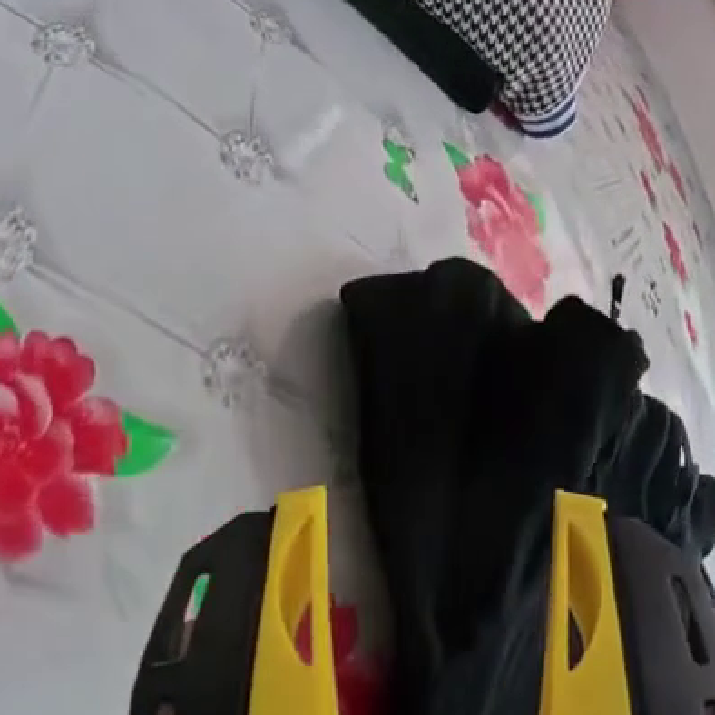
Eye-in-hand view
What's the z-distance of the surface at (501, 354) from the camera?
11.6 inches
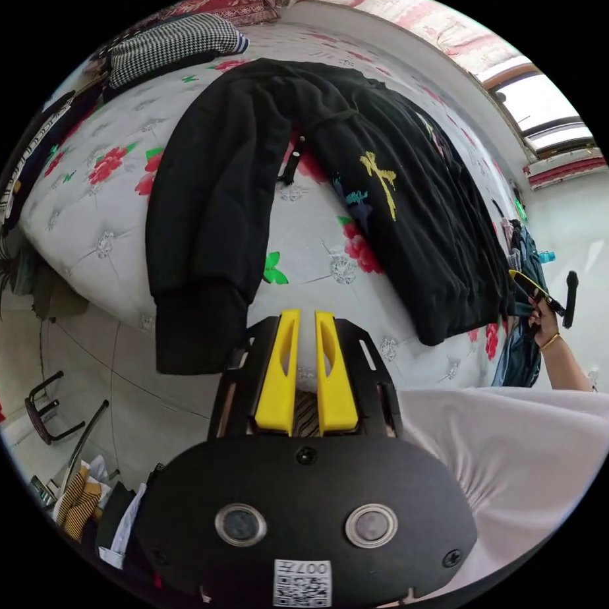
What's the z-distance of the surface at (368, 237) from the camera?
10.1 inches
